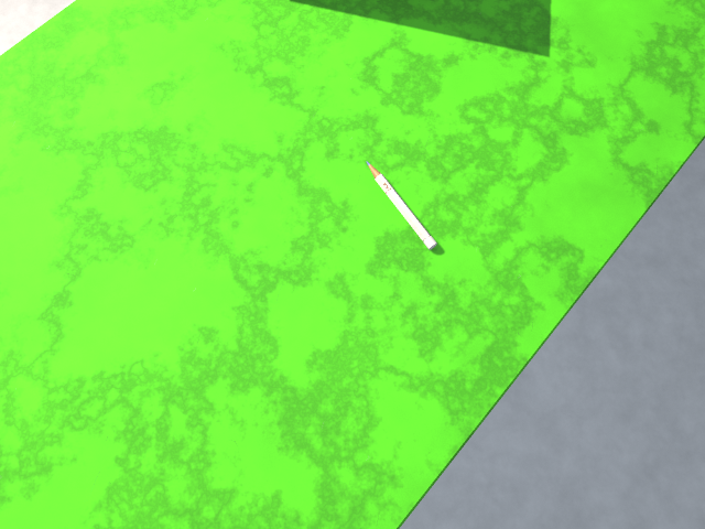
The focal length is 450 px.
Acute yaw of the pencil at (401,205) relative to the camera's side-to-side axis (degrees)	55
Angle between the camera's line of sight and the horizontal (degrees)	75
